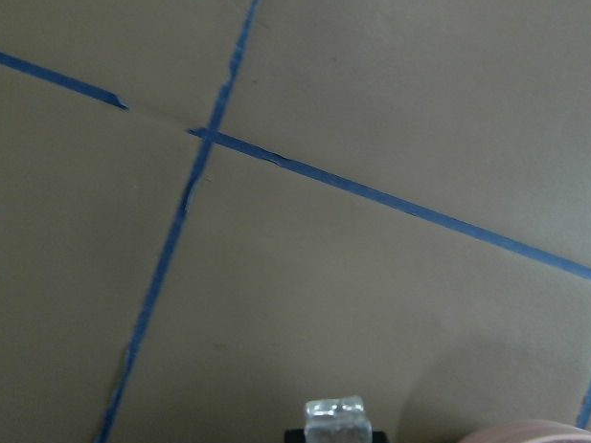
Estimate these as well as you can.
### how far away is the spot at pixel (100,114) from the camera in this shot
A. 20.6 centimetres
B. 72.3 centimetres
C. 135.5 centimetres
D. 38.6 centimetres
D

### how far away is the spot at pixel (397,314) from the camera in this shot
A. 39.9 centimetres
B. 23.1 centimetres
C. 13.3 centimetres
A

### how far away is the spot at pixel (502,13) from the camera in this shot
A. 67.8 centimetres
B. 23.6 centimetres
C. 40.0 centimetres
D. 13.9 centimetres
C

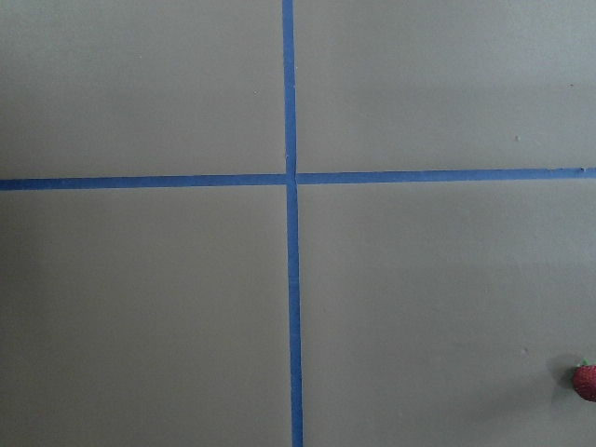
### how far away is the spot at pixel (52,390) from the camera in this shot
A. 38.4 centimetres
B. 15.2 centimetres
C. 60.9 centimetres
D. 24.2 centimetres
A

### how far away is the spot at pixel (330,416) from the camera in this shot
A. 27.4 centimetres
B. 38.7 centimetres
B

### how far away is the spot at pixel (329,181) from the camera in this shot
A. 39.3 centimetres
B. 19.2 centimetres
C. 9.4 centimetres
A

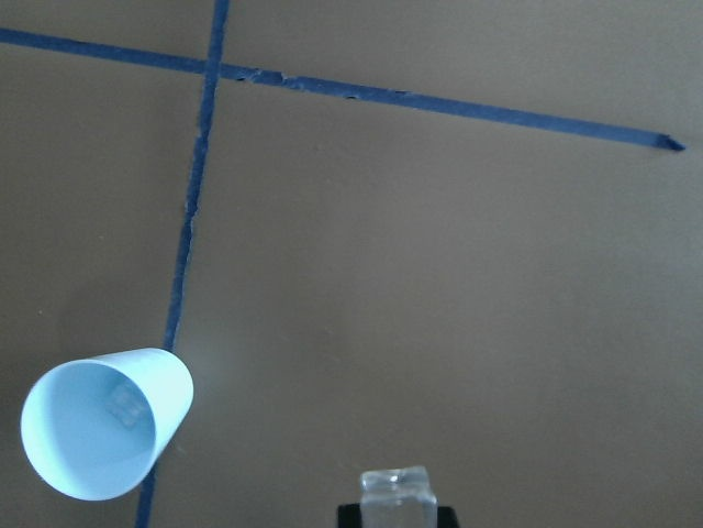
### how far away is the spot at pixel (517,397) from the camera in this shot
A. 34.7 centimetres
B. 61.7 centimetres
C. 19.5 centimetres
A

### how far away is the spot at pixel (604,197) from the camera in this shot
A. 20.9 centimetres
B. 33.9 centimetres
B

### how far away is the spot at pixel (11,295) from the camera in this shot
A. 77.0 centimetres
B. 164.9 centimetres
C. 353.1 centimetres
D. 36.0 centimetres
D

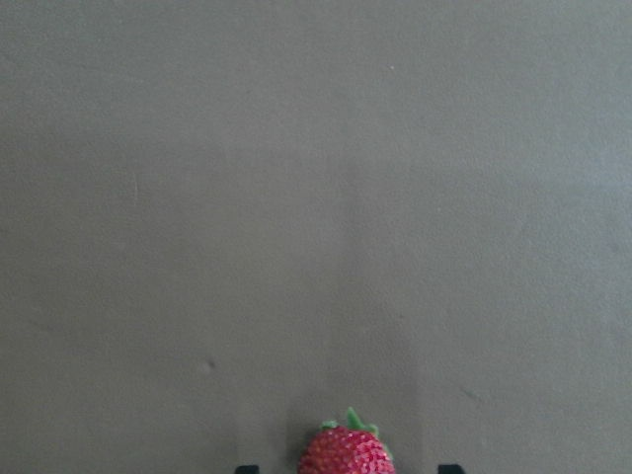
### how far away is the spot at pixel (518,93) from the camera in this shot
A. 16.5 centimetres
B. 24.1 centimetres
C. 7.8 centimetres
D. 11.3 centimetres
A

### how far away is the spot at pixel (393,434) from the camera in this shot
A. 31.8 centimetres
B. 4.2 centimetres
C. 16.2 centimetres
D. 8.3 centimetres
C

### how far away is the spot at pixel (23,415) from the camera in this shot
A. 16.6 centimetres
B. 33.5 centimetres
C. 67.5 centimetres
A

